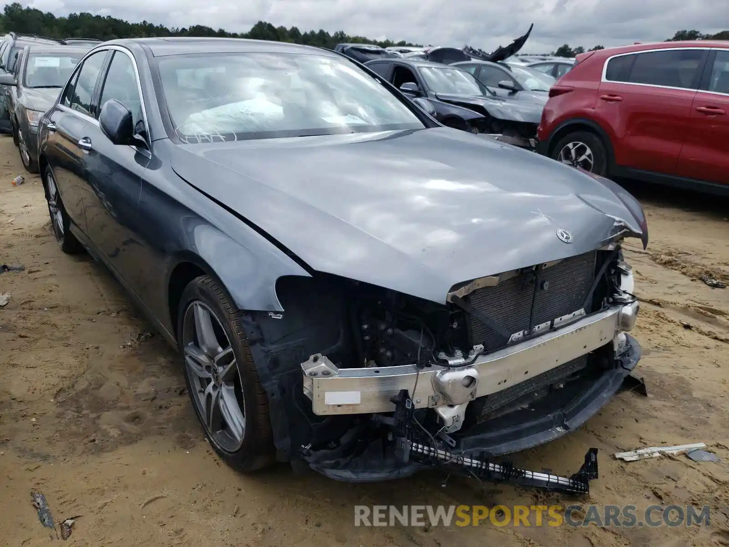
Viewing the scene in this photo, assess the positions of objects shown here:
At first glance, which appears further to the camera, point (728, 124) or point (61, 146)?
point (728, 124)

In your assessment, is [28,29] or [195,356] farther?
[28,29]

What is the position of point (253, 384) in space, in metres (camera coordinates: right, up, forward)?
(-0.39, -0.39, 2.05)

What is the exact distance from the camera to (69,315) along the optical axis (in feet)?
13.0

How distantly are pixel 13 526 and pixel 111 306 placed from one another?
2.09 meters

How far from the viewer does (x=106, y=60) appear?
378 cm

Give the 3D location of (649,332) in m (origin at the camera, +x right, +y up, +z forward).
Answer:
(1.79, -0.37, 3.71)

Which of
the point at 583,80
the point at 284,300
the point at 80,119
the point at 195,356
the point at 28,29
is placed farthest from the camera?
the point at 28,29

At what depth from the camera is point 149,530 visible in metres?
2.17

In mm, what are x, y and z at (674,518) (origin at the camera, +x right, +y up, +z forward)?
(1175, -926, 2236)

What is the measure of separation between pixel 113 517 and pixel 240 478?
1.59ft

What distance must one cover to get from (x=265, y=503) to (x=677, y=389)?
218 centimetres

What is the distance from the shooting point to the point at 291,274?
196 centimetres

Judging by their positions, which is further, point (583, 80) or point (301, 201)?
point (583, 80)

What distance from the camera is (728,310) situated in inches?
157

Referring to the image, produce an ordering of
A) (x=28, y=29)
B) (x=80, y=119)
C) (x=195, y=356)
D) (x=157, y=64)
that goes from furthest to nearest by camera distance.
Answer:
1. (x=28, y=29)
2. (x=80, y=119)
3. (x=157, y=64)
4. (x=195, y=356)

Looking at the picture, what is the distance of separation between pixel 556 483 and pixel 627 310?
0.79 meters

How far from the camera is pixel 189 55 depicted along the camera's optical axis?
320 centimetres

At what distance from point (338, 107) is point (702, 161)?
430 cm

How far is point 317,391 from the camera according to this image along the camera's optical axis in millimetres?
1883

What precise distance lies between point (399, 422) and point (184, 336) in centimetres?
115

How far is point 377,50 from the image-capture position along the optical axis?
16.3 metres

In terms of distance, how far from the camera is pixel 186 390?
3.08 m
